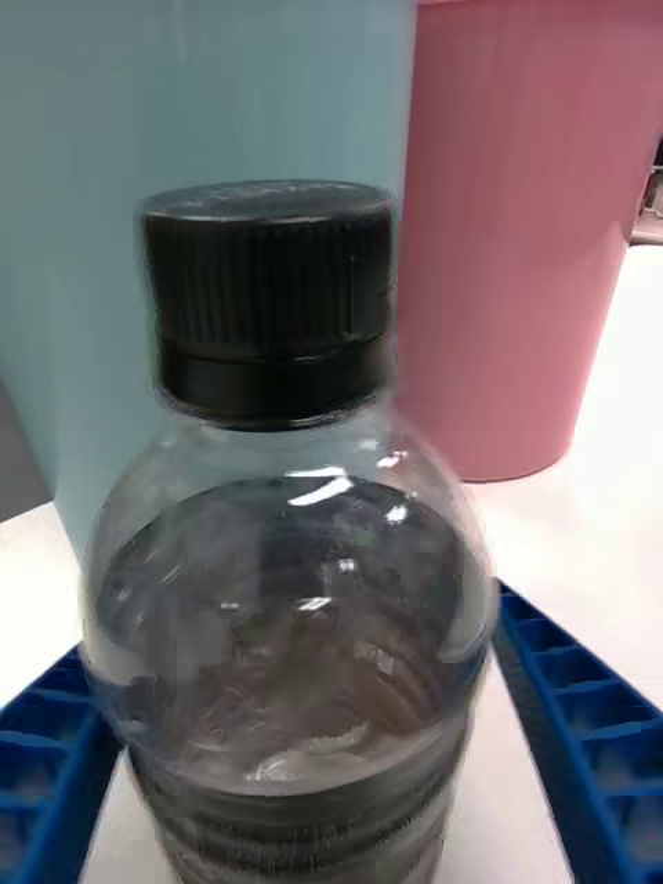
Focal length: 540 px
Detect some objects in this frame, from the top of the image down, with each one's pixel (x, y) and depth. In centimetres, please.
light blue container: [107, 105]; 11.3 cm
pink plastic cup: [536, 126]; 21.0 cm

